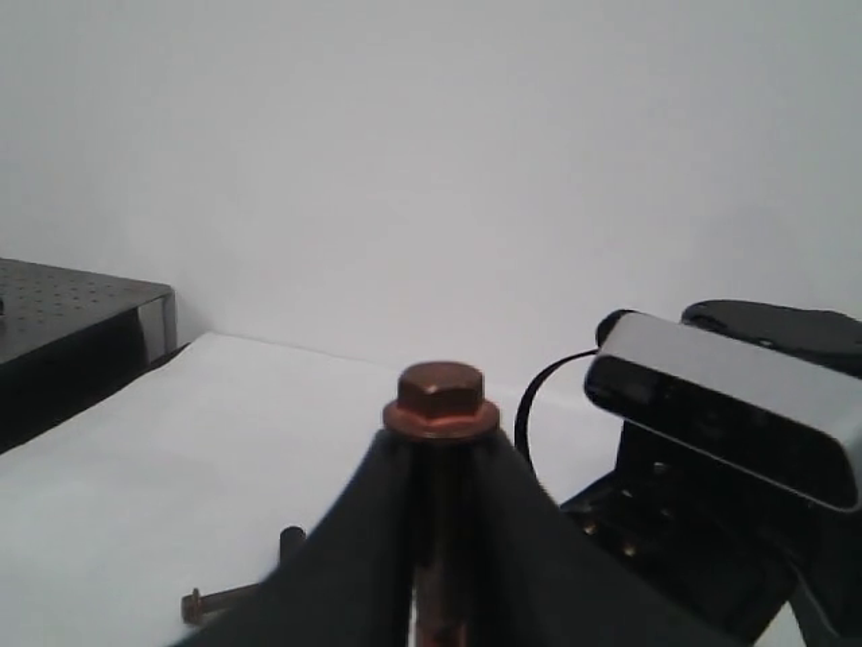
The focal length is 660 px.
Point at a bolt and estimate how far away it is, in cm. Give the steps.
Position in the image: (441, 405)
Endpoints: (395, 401), (486, 401)
Size in the image = 486 − 395 = 91 px
Physical size ≈ 1.6 cm
Distance = focal length × physical size ÷ size in the image = 660 × 1.6 ÷ 91 = 11.6 cm
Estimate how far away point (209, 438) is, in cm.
60.7
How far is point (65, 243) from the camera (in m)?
0.851
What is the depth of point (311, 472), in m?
0.566
